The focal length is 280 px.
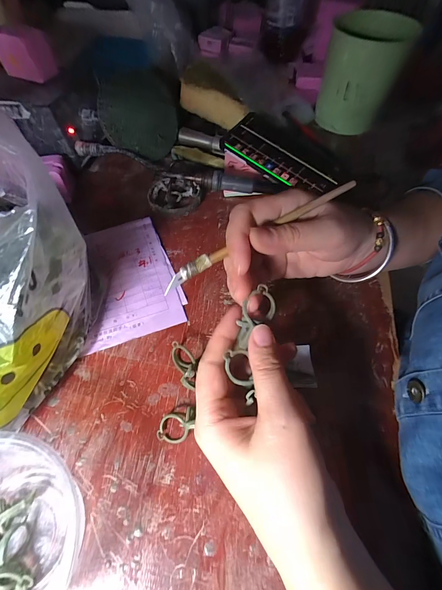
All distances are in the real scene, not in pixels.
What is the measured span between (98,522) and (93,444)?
51mm

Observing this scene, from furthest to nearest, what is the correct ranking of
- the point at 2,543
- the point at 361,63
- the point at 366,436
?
the point at 361,63, the point at 366,436, the point at 2,543

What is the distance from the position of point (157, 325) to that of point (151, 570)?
17.8 cm

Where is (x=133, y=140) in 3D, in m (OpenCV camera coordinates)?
(-0.121, -0.213, 0.389)

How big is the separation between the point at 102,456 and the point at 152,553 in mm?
73

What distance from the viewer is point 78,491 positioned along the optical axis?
208 millimetres

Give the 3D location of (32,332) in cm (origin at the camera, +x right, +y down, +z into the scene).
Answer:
(-11.8, 2.3, 17.6)

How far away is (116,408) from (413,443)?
0.743 feet

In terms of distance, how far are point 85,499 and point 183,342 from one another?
0.138 metres

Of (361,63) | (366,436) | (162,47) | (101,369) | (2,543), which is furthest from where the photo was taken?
(162,47)

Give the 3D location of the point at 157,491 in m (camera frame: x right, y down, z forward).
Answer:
(-0.047, 0.146, 0.209)

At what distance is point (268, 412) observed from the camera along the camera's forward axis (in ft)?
0.504

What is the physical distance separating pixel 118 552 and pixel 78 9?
803 millimetres

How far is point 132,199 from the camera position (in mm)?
397

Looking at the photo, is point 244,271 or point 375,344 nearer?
point 244,271

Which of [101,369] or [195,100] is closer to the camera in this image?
[101,369]

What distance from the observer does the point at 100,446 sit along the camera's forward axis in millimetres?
223

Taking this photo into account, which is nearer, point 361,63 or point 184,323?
point 184,323

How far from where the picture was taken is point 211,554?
0.191 m

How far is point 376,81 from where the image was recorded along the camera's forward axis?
16.14 inches

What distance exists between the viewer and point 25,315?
0.165 m

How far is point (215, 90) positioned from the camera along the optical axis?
0.414 meters

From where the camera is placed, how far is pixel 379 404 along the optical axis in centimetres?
24.1
